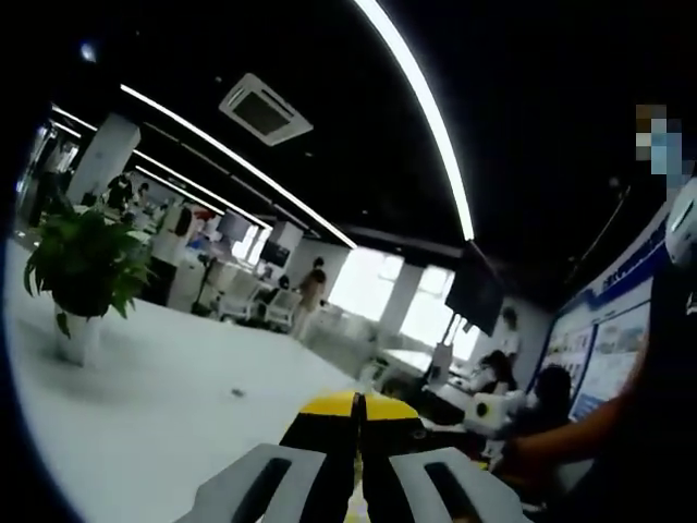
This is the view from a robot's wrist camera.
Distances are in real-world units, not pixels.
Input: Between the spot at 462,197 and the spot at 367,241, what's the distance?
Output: 12.6 feet.
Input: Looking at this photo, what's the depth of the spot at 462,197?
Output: 6.6 feet.
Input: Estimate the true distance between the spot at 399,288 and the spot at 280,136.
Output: 13.2 feet.
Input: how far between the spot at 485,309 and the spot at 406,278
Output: 13.4 feet.
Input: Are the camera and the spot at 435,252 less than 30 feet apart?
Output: Yes.
